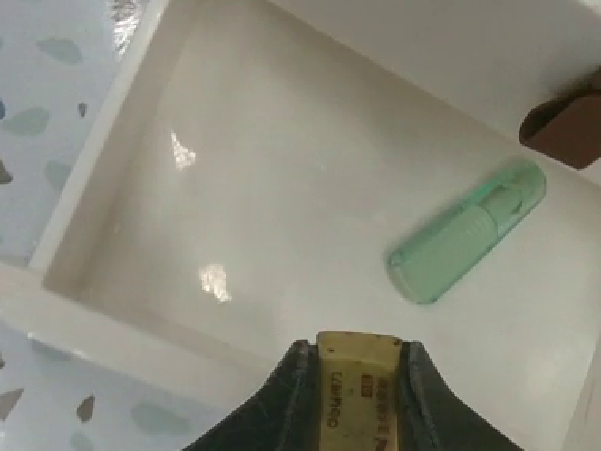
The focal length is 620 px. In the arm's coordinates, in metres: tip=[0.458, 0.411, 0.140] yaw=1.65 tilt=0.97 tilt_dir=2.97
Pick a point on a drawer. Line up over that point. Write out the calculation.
Drawer: at (252, 173)
Where the gripper would land: (359, 356)
Error right in the picture ≈ -0.007 m
Error up in the picture ≈ 0.069 m
Picture right, in the arm's axes = (cos(yaw), sin(yaw)) = (cos(1.65), sin(1.65)) = (-0.079, 0.997)
Picture up, in the arm's axes = (-sin(yaw), cos(yaw)) = (-0.997, -0.079)
Move = error right · picture right + error up · picture up = -0.007 · (-0.079, 0.997) + 0.069 · (-0.997, -0.079) = (-0.068, -0.012) m
Goal = tip + move = (0.458, 0.411) + (-0.068, -0.012) = (0.390, 0.399) m
Length of the move = √((-0.068)² + (-0.012)²) = 0.069 m
Lined up already (within 0.02 m)? 0.069 ≥ 0.02, so no
